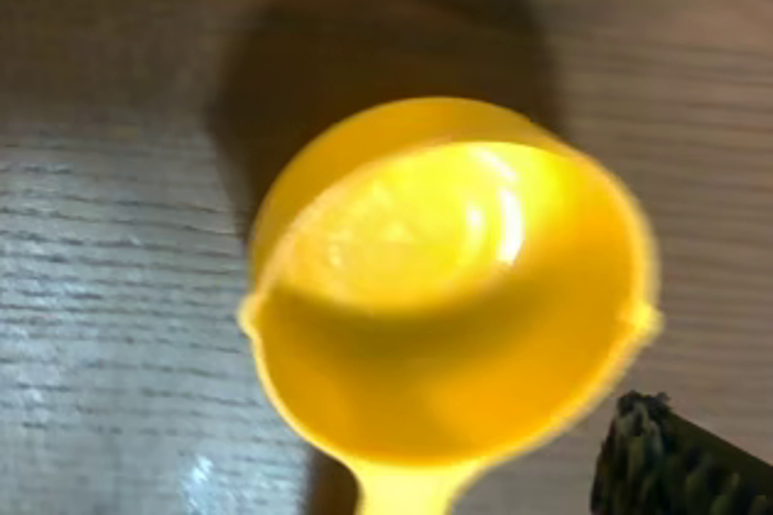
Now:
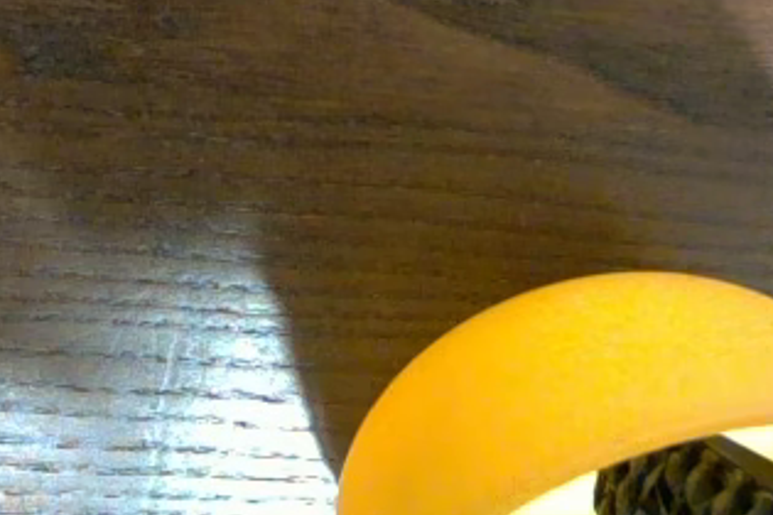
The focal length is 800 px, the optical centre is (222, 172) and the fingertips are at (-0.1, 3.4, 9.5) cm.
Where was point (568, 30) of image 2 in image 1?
out of view
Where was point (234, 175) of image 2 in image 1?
[182, 52]
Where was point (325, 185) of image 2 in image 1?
[240, 59]
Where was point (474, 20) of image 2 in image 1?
out of view
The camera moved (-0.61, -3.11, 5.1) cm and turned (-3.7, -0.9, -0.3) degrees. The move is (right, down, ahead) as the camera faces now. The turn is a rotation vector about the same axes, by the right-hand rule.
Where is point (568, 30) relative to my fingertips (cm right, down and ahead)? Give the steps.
Same point in image 1: out of view, so can't triangulate
Depth: about 8.9 cm
Right of the camera = (x - centre x) * depth / focal length = (568 - 222) * 8.9 / 800 = 3.8 cm
Down from the camera = (y - centre y) * depth / focal length = (30 - 172) * 8.9 / 800 = -1.6 cm
Offset = (right, down, depth) - fingertips = (3.8, -1.6, 8.9) - (-0.1, 3.4, 9.5) = (3.9, -5.0, -0.6) cm
Between the fingers? no
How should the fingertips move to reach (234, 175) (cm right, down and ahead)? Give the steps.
Same point in image 1: (182, 52)
Lens distortion: small
Without the rotation = (182, 52) rotated by (3.7, 0.9, 0.3) degrees = (195, -1)
Disparity in y = -1 - 175 = -176 px
Pixels from centre = -1 - 172 = -173 px
Depth = (focal length * move down - pixels from centre * move ahead) / disparity = (800 * (-3.11) - (-173) * 5.1) / (-176) = (-2488 - (-882.3)) / (-176) = -1605.7 / (-176) = 9.1 cm
Right of the camera = (x - centre x) * depth / focal length = (234 - 222) * 9.1 / 800 = 0.1 cm
Down from the camera = (y - centre y) * depth / focal length = (175 - 172) * 9.1 / 800 = 0.0 cm
Offset = (right, down, depth) - fingertips = (0.1, 0.0, 9.1) - (-0.1, 3.4, 9.5) = (0.2, -3.4, -0.4) cm
Between the fingers? no
